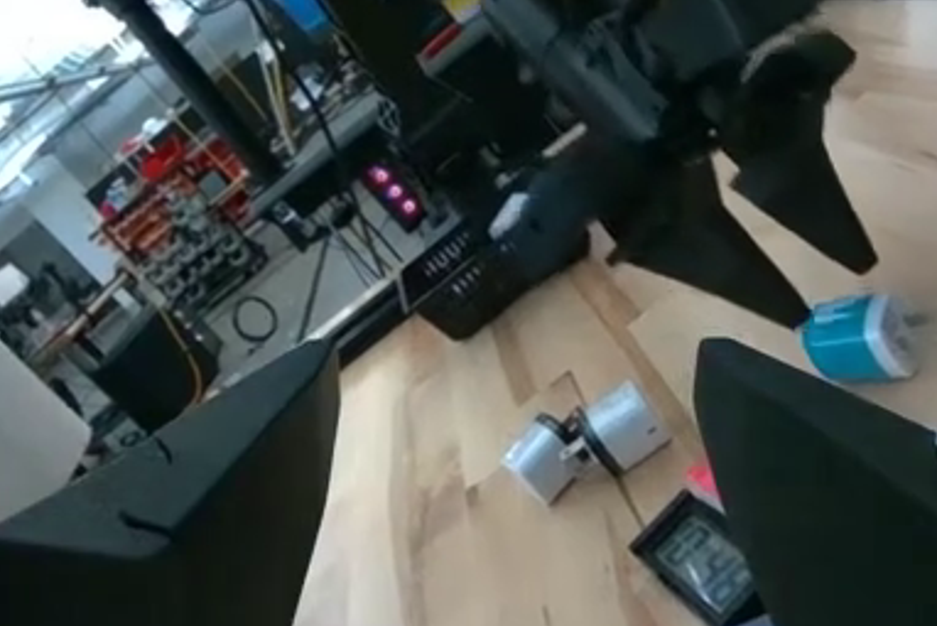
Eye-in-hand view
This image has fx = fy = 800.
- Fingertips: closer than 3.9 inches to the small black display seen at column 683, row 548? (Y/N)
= N
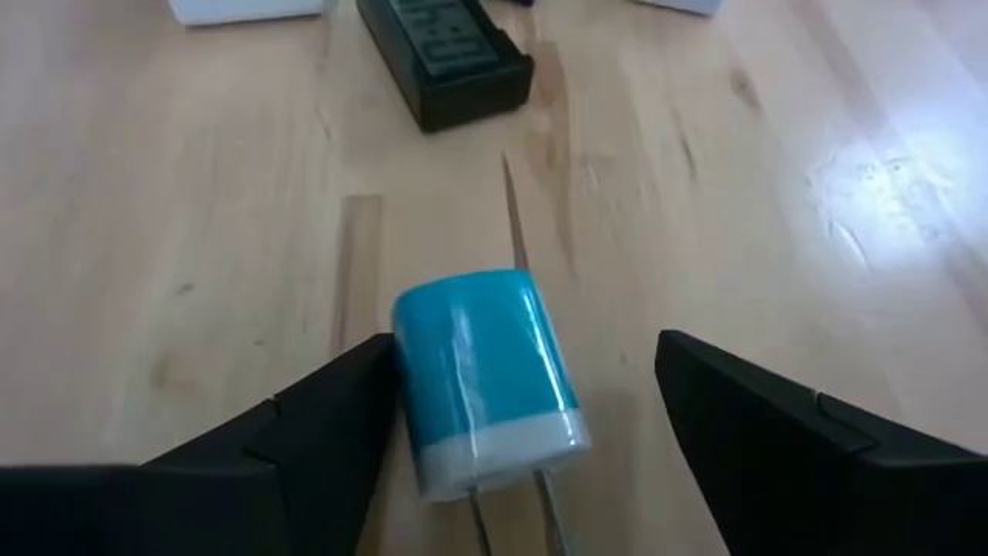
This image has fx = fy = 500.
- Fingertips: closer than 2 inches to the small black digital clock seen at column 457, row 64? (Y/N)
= N
